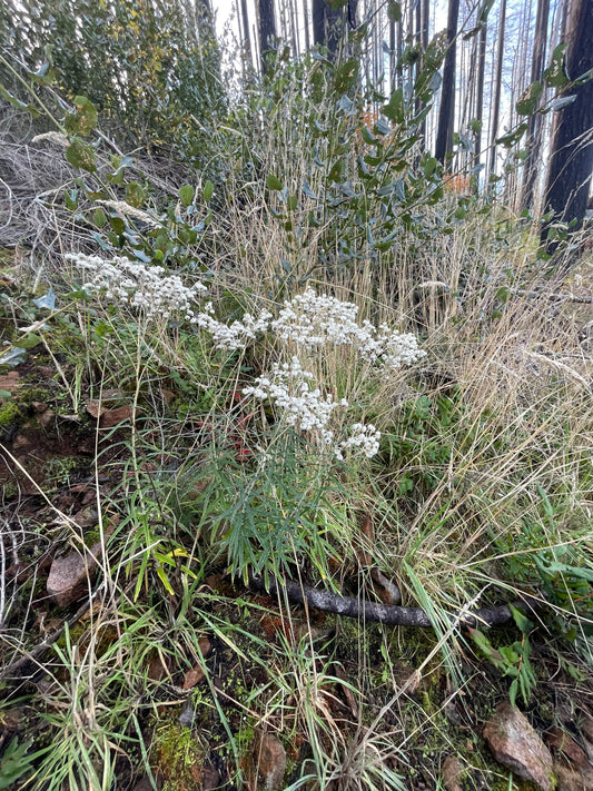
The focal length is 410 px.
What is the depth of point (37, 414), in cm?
59.6
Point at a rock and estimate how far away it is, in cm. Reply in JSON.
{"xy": [71, 575], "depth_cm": 46.9}
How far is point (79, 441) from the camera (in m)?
0.60
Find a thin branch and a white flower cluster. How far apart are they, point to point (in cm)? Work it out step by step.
Thin branch: at (391, 610), depth ≈ 50.4 cm
White flower cluster: at (343, 330), depth ≈ 52.7 cm
Offset across the image ≈ 35.4 cm
Depth offset = 52.7 - 50.4 = 2.3 cm
Total distance = √(offset across the image² + depth offset²) = √(35.4² + 2.3²) = 35.5 cm
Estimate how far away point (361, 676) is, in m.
0.46
